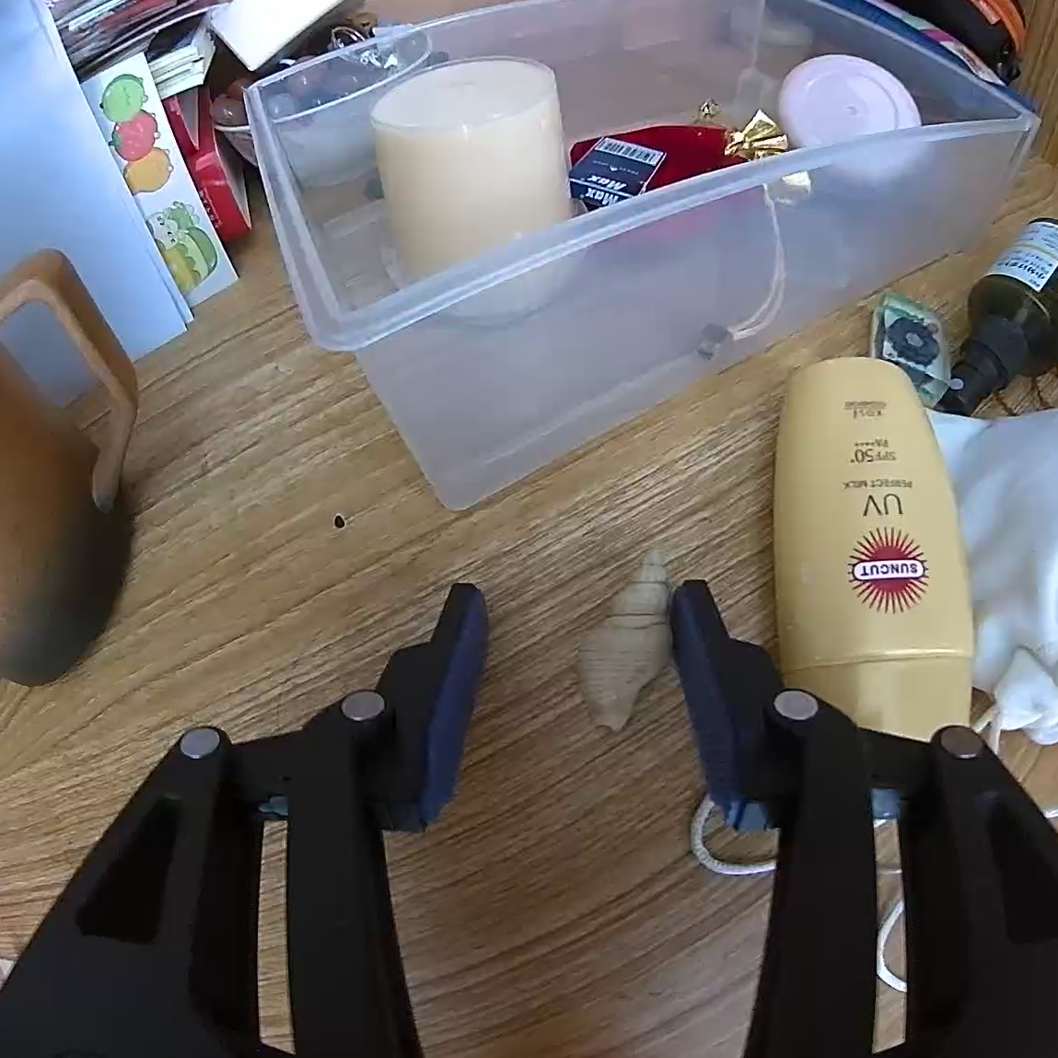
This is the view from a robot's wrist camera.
- Should someone behind the camera, looking the same way, grab the yellow sunscreen tube with their right or left hand if they want to reach across their body? Format: JSON
- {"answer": "left"}
- In 'from the camera, the yellow sunscreen tube is on the ___ of the seashell', which option is incorrect, right or left? Format: JSON
- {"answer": "left"}
